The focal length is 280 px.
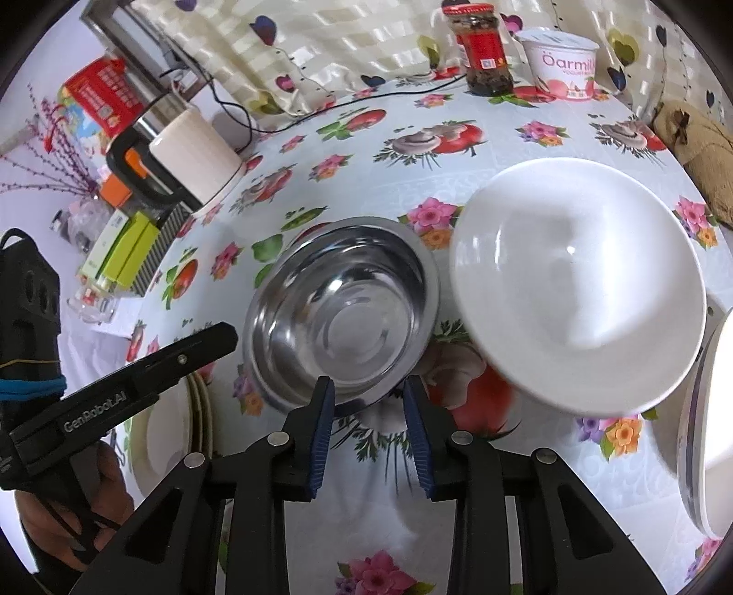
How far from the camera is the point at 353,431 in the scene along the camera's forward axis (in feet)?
0.517

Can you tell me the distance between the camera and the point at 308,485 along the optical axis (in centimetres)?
6.3

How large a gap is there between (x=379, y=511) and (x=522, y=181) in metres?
0.182

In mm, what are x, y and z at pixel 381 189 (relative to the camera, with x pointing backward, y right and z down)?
(-245, 15, -113)

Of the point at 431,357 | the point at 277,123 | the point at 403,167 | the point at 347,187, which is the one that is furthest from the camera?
the point at 277,123

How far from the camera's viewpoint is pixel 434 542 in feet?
0.357

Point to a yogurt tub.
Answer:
(564, 64)

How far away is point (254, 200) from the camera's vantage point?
355 mm

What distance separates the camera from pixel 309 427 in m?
0.085

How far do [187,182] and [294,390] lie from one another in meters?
0.429

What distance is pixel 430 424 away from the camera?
8.5cm

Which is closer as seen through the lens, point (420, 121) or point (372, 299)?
point (372, 299)

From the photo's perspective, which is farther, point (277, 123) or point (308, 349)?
point (277, 123)

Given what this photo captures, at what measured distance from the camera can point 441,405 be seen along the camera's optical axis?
144mm

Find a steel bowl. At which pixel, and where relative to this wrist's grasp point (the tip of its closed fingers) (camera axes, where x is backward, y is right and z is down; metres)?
(344, 316), offset (-0.056, -0.015, -0.033)

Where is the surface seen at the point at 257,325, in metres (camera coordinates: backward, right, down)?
(-0.178, -0.072, 0.010)

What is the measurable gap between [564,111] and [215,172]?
525 mm

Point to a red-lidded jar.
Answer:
(486, 51)

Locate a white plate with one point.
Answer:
[706, 435]

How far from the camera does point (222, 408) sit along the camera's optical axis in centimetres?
21.0

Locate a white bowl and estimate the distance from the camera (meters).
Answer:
(577, 284), 0.111 meters

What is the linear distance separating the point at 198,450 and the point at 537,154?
0.378m
